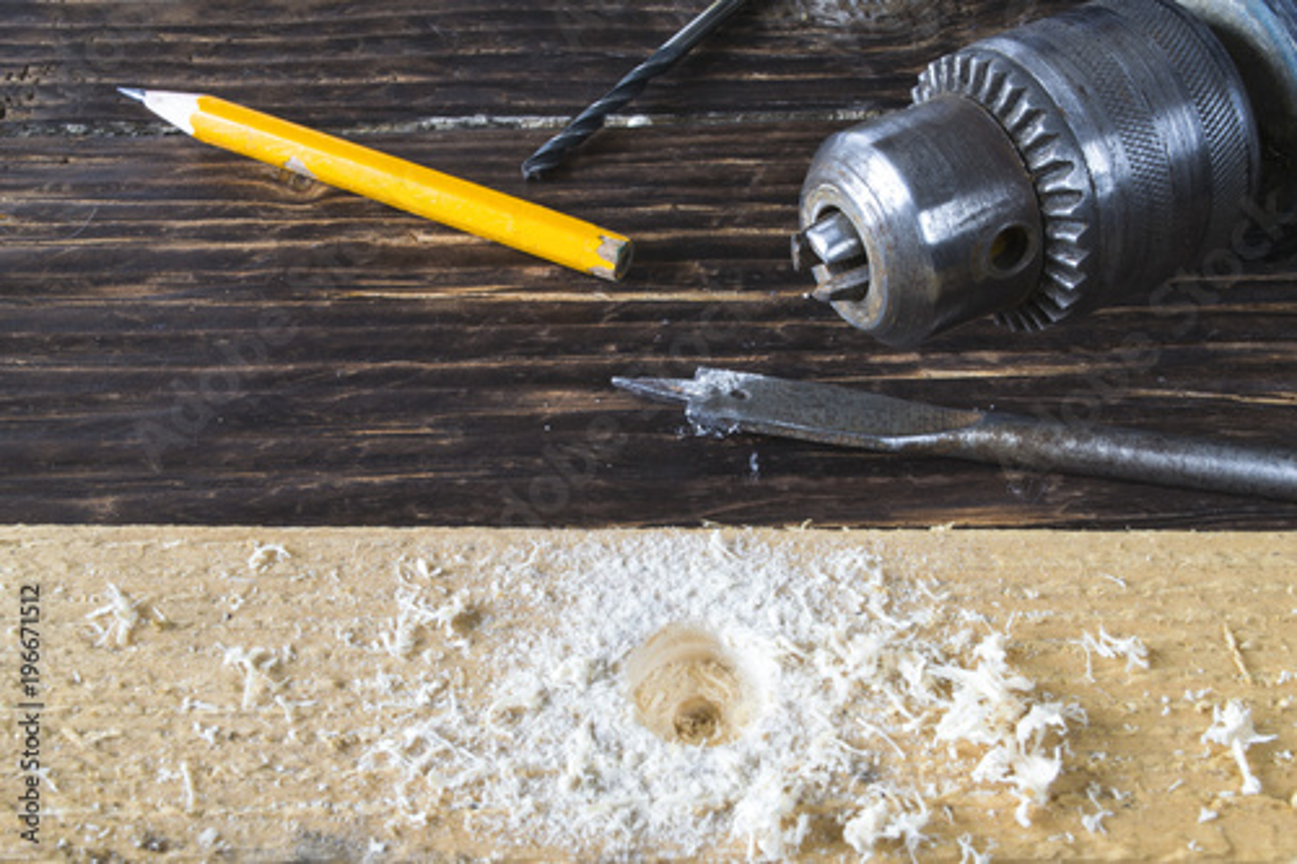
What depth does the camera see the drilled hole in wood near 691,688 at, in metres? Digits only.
0.271

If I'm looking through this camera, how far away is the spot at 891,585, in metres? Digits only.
0.279

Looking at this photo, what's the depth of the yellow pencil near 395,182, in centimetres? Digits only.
33.7

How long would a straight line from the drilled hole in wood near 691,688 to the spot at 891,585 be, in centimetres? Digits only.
3.6

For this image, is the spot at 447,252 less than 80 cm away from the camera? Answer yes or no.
Yes

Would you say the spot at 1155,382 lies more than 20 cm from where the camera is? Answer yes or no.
Yes

